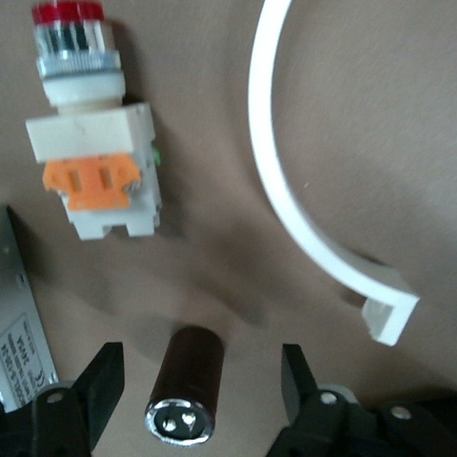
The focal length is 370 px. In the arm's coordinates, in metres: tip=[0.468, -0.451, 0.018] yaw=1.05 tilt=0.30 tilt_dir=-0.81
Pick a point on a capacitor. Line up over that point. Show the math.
Capacitor: pixel (185, 398)
Going straight down, the gripper lands at: (201, 372)
Offset right in the image ≈ -0.005 m
Offset up in the image ≈ 0.002 m
Image right, in the arm's axes = (cos(yaw), sin(yaw)) = (cos(1.05), sin(1.05)) = (0.498, 0.867)
Image up, in the arm's axes = (-sin(yaw), cos(yaw)) = (-0.867, 0.498)
Move = offset right × image right + offset up × image up = -0.005 × (0.498, 0.867) + 0.002 × (-0.867, 0.498) = (-0.004, -0.003) m
Target = tip + move = (0.468, -0.451) + (-0.004, -0.003) = (0.464, -0.454) m
Length of the move = √((-0.004)² + (-0.003)²) = 0.005 m
Lined up before the move (within 0.02 m)? 0.005 < 0.02, so yes
